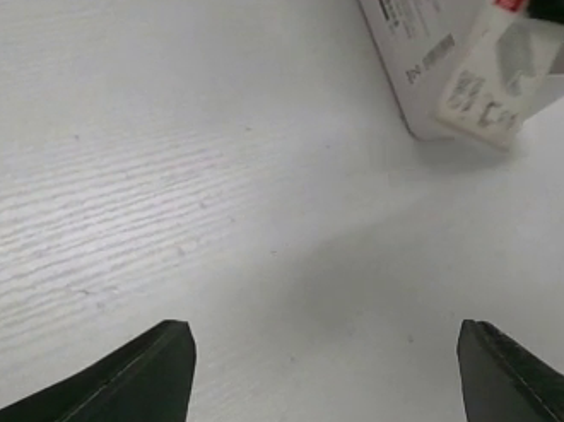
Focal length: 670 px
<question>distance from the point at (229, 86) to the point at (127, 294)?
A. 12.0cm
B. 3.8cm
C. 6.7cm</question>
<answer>A. 12.0cm</answer>
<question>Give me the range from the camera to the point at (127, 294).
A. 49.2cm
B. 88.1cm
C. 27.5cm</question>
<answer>C. 27.5cm</answer>
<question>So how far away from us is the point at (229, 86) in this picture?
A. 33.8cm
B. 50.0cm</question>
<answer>A. 33.8cm</answer>
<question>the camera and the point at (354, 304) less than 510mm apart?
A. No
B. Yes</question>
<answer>B. Yes</answer>
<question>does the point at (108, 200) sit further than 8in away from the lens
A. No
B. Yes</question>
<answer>B. Yes</answer>
